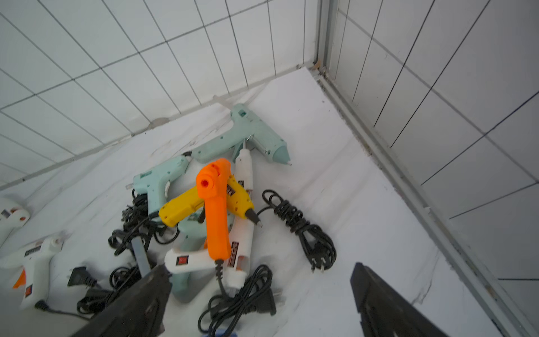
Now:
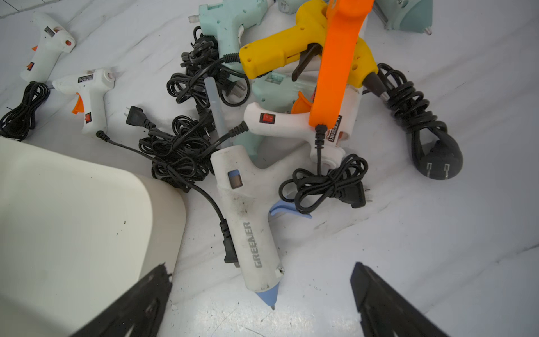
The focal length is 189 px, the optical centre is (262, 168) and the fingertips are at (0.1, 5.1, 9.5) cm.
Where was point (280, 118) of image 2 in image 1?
[193, 257]
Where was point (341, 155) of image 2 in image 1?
[242, 276]
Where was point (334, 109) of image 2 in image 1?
[222, 248]
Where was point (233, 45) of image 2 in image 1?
[158, 201]
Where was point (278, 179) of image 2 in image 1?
[198, 311]
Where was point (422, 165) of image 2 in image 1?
[311, 261]
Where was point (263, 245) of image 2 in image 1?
out of view
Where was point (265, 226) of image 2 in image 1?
out of view
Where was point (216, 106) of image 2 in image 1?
[141, 260]
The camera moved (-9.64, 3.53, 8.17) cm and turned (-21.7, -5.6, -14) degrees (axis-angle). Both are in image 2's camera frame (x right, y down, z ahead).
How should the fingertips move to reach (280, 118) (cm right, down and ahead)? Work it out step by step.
Same point in image 1: (193, 257)
Lens distortion: small
Corrected for the turn = (193, 257) rotated by (21.7, 5.6, 14) degrees = (209, 164)
Shift in x = 209 - 280 = -71 px
Pixels from centre = 209 - 262 = -53 px
Depth = (focal length · move right - pixels from centre · move ahead) / shift = (189 · (-9.64) - (-53) · 8.17) / (-71) = (-1821.96 - (-433.01)) / (-71) = -1388.95 / (-71) = 19.6 cm
Right of the camera ≈ 1.9 cm
Down from the camera ≈ -4.9 cm
Offset = (right, down, depth) - fingertips = (1.9, -4.9, 19.6) - (0.1, 5.1, 9.5) = (1.8, -10.0, 10.1) cm
Between the fingers? no
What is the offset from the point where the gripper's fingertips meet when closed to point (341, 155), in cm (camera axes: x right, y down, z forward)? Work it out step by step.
Same point in image 1: (242, 276)
Lens distortion: small
Corrected for the turn = (242, 276) rotated by (21.7, 5.6, 14) degrees = (248, 190)
Shift in x = 248 - 341 = -93 px
Pixels from centre = 248 - 262 = -14 px
Depth = (focal length · move right - pixels from centre · move ahead) / shift = (189 · (-9.64) - (-14) · 8.17) / (-93) = (-1821.96 - (-114.38)) / (-93) = -1707.58 / (-93) = 18.4 cm
Right of the camera = (x - centre x) · depth / focal length = (341 - 262) · 18.4 / 189 = 7.7 cm
Down from the camera = (y - centre y) · depth / focal length = (155 - 168) · 18.4 / 189 = -1.3 cm
Offset = (right, down, depth) - fingertips = (7.7, -1.3, 18.4) - (0.1, 5.1, 9.5) = (7.6, -6.4, 8.9) cm
Between the fingers? no
